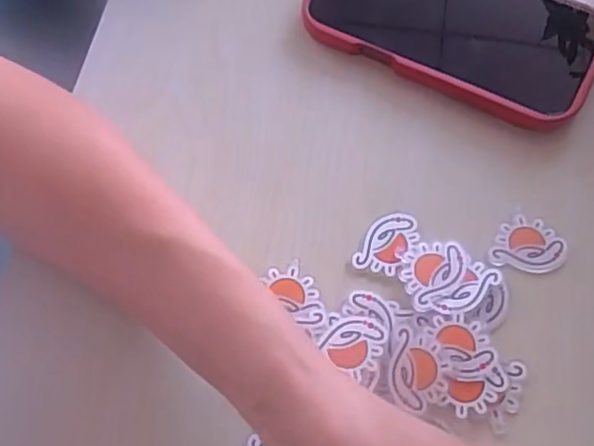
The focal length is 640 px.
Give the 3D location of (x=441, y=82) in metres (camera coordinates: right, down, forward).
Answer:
(0.081, -0.078, 0.353)

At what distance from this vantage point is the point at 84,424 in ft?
0.99

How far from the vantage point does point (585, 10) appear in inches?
14.55

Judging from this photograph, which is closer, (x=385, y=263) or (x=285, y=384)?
(x=285, y=384)

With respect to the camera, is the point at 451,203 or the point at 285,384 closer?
the point at 285,384

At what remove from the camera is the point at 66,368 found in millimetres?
305

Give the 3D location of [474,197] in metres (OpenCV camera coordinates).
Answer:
(0.093, -0.013, 0.334)

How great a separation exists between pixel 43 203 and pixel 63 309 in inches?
2.49

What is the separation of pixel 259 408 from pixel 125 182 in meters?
0.11

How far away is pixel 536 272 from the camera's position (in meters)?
0.32

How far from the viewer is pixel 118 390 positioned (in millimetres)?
306

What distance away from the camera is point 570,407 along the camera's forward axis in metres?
0.30

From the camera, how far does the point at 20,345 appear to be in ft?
0.99

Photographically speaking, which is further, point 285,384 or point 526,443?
point 526,443

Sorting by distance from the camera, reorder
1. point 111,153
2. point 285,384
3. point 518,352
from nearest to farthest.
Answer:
point 285,384
point 111,153
point 518,352

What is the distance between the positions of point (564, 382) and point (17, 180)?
26.7cm

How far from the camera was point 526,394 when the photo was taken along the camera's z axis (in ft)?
0.98

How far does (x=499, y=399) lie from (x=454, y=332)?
1.42 inches

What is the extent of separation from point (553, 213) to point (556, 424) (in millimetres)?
106

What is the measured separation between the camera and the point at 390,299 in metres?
0.31

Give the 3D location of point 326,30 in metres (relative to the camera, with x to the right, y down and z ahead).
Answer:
(0.017, -0.111, 0.367)

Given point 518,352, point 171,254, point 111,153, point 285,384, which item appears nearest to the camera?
point 285,384

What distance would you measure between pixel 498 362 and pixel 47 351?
0.703 ft
